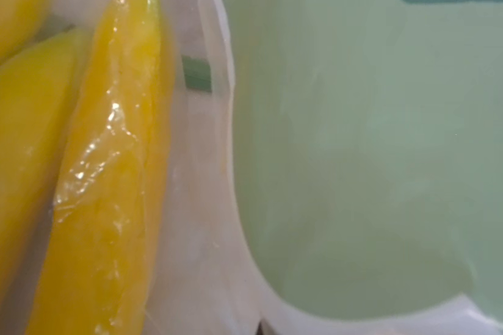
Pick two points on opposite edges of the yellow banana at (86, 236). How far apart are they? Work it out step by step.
True span ≈ 3.1 cm
Edges: (51, 227), (153, 255)
Span in pixels = √((153 - 51)² + (255 - 227)²) = 106 px
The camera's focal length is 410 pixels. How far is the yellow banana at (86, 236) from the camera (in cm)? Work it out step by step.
Distance = focal length · true span / span in pixels = 410 · 3.1 / 106 = 12.0 cm
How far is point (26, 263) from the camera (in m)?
0.13
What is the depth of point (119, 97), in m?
0.13
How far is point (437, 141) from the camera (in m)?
0.09
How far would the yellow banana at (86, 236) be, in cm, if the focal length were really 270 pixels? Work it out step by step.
Distance = focal length · true span / span in pixels = 270 · 3.1 / 106 = 7.9 cm
